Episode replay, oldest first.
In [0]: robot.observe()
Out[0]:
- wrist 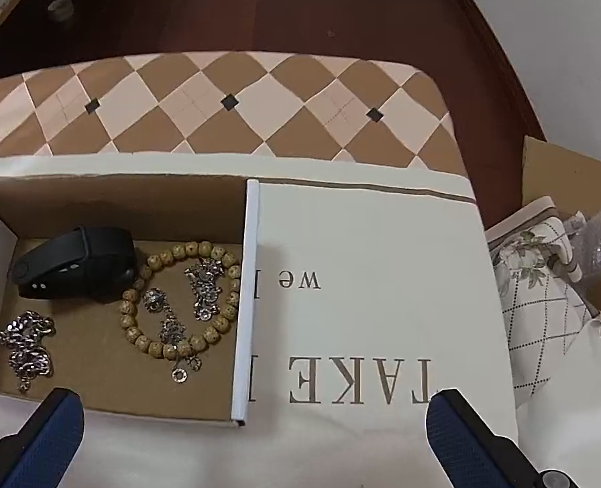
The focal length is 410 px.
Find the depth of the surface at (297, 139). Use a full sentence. The surface at (297, 139) lies at roughly 31.3 cm from the camera.
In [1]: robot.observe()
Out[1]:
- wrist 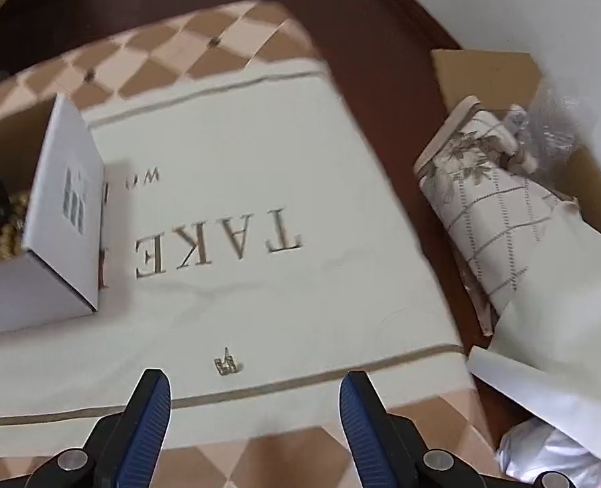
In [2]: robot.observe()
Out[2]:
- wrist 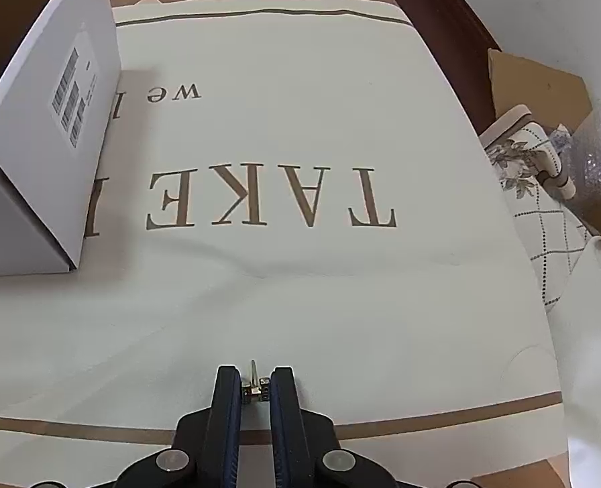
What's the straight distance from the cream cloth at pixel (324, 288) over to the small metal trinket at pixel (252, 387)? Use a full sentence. In the real scene, the cream cloth at pixel (324, 288) and the small metal trinket at pixel (252, 387) are separated by 4.2 cm, point to point.
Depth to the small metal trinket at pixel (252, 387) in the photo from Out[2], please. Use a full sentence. The depth at the small metal trinket at pixel (252, 387) in the photo from Out[2] is 12.3 cm.
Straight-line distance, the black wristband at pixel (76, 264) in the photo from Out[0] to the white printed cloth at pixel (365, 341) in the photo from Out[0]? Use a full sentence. distance from the black wristband at pixel (76, 264) in the photo from Out[0] to the white printed cloth at pixel (365, 341) in the photo from Out[0] is roughly 17.6 cm
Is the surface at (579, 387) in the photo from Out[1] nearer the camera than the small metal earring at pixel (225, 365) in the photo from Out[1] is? No.
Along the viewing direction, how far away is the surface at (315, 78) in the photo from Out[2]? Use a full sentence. The image puts the surface at (315, 78) in the photo from Out[2] at a depth of 19.4 cm.
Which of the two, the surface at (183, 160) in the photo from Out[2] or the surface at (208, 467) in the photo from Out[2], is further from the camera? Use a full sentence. Looking at the surface at (183, 160) in the photo from Out[2] and the surface at (208, 467) in the photo from Out[2], the one further back is the surface at (183, 160) in the photo from Out[2].
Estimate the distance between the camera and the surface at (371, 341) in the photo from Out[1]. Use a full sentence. The camera sees the surface at (371, 341) in the photo from Out[1] at a depth of 20.3 cm.
